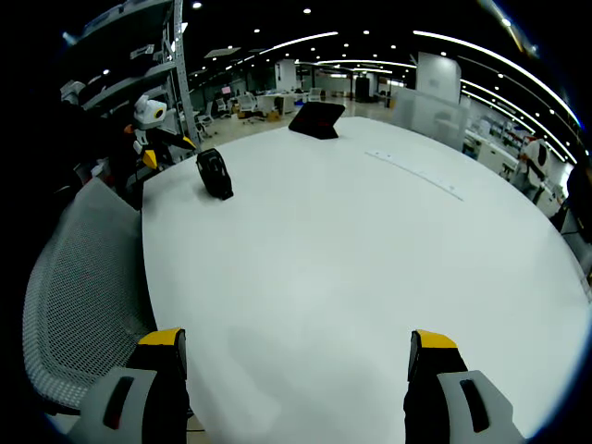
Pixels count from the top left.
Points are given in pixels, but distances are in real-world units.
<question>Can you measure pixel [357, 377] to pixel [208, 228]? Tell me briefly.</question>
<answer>My estimate is 274 mm.</answer>
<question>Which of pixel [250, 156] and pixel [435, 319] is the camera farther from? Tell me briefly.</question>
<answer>The more distant is pixel [250, 156].</answer>
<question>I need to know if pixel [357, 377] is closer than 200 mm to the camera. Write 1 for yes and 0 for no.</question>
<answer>1</answer>
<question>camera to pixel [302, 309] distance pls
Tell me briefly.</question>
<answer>Close to 186 mm.</answer>
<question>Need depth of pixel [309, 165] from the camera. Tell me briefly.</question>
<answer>Its depth is about 405 mm.</answer>
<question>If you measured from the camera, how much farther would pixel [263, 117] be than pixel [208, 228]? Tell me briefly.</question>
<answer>Pixel [263, 117] is 3485 mm farther back.</answer>
